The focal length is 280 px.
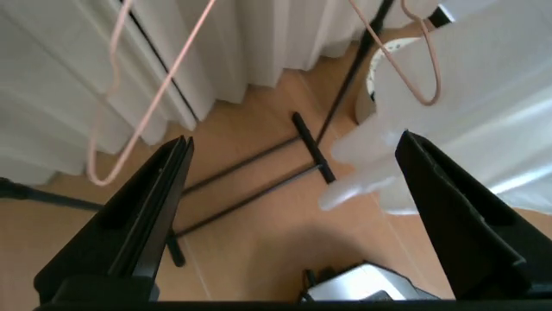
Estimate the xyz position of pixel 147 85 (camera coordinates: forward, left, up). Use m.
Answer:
(1.020, 0.457, 0.254)

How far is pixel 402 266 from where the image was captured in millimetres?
1207

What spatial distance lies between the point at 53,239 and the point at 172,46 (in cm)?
104.3

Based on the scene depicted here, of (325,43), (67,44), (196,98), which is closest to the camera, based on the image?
(67,44)

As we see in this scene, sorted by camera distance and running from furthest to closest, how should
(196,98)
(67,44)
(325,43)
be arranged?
(325,43) → (196,98) → (67,44)

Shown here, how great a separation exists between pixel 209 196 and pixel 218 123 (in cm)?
36.4

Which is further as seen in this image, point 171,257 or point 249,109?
point 249,109

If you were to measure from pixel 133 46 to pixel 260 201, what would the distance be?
2.597 ft

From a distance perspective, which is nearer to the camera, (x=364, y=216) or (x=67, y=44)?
(x=67, y=44)

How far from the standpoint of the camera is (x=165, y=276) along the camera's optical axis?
1190mm

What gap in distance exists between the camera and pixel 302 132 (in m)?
1.361

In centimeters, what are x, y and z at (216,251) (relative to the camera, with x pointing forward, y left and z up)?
(122.1, 24.7, -41.8)

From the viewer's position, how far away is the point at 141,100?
107.8 cm

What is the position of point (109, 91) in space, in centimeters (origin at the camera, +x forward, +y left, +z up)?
(88.6, 51.7, 20.2)

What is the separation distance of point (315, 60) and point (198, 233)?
3.301 ft

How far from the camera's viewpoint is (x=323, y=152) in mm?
1358

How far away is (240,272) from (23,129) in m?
0.960

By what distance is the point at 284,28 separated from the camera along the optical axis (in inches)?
45.30

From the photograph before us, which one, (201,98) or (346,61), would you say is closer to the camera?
(201,98)

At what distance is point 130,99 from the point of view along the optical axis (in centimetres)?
102.1

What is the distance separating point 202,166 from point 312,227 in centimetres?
58.2

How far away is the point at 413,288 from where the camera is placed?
0.954m

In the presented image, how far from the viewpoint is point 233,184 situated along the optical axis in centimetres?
131.0
